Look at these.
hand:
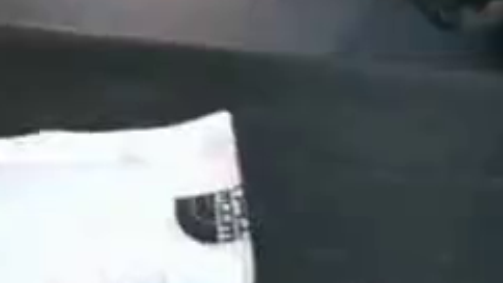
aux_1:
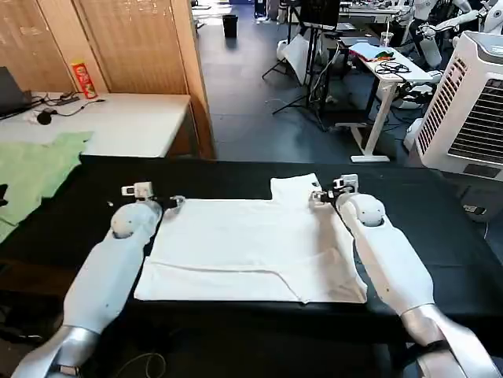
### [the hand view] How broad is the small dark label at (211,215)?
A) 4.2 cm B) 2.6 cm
B) 2.6 cm

